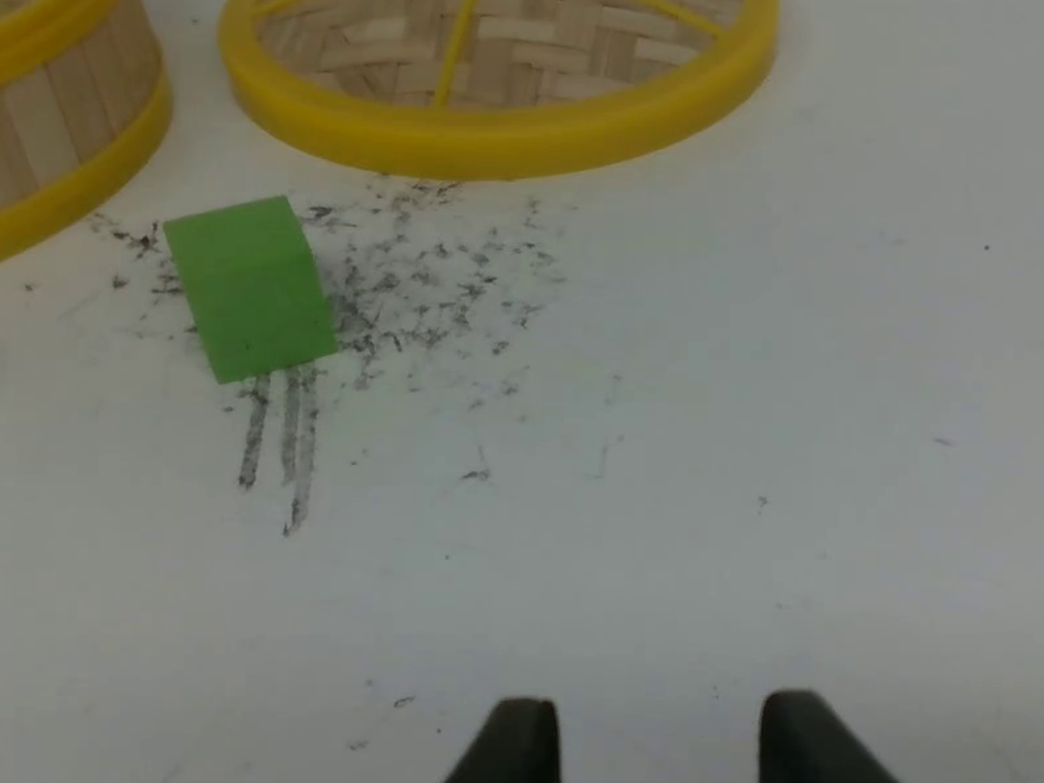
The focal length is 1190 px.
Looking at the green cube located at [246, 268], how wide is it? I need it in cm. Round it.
Roughly 3 centimeters.
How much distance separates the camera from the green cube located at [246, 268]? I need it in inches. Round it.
Depth: 12 inches.
